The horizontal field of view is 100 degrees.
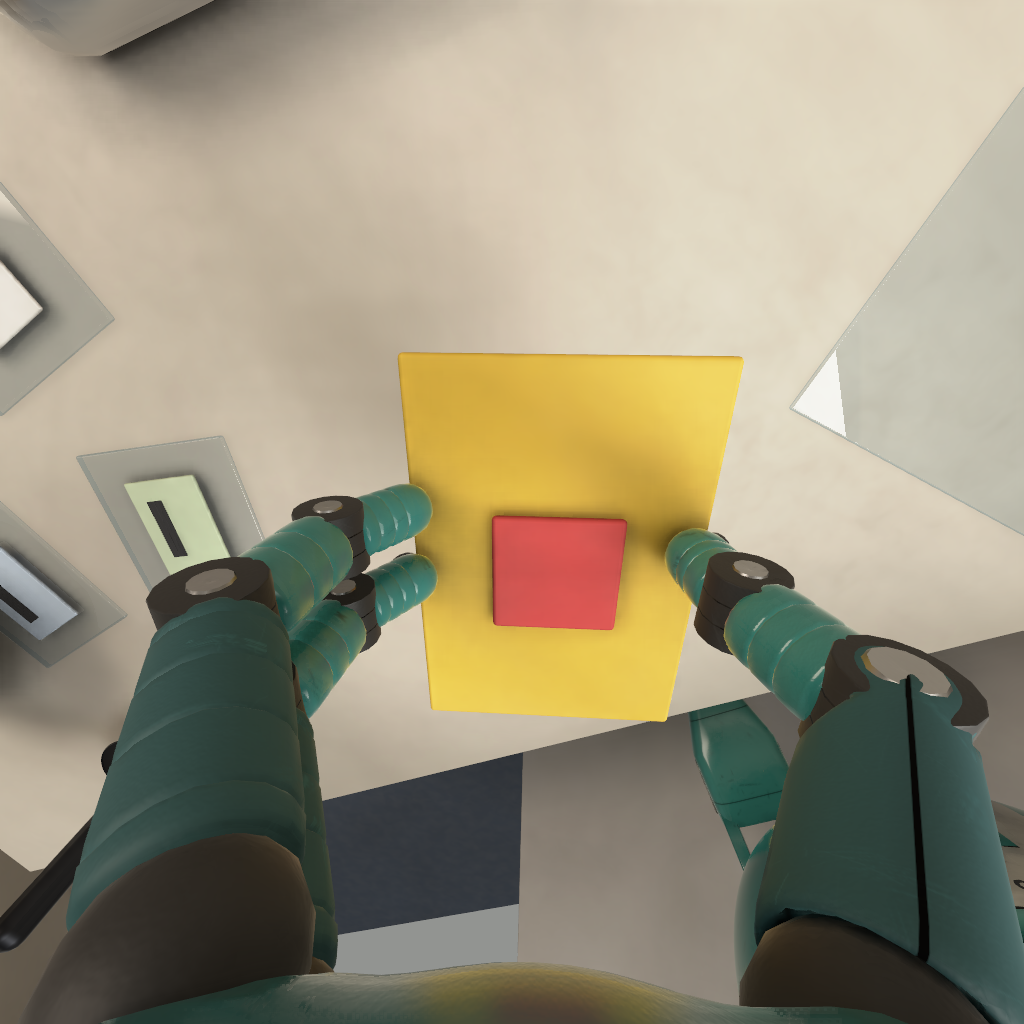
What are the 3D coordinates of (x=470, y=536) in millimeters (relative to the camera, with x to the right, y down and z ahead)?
(-13, 8, 133)

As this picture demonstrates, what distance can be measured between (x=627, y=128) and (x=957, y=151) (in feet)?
0.586

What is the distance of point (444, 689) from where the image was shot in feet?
0.525

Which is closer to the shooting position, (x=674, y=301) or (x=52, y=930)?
(x=674, y=301)

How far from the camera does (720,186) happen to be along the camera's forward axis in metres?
0.243

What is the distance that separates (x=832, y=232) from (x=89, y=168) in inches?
17.26

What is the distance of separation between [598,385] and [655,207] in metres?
0.206

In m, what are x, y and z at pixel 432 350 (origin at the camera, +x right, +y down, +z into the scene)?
(-0.053, -0.107, 0.284)

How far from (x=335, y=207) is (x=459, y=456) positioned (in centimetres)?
23.1

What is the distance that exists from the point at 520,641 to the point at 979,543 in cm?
38.5

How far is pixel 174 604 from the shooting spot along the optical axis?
0.218ft

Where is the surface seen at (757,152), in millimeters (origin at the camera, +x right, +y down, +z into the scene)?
(135, -198, 236)

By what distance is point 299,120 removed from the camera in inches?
9.46

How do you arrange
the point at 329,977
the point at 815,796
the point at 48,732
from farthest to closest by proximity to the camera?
the point at 48,732
the point at 815,796
the point at 329,977

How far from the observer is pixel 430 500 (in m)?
0.122

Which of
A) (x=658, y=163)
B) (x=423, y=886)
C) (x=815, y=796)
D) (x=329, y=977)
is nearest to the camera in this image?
(x=329, y=977)

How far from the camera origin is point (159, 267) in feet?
0.895

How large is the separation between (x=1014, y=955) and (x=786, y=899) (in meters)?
0.019

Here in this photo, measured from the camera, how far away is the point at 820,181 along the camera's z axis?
0.240 metres

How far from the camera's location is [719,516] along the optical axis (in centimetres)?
32.0

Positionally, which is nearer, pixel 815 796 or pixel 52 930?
pixel 815 796

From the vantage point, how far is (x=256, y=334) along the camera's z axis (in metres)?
0.286

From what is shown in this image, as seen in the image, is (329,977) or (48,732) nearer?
(329,977)
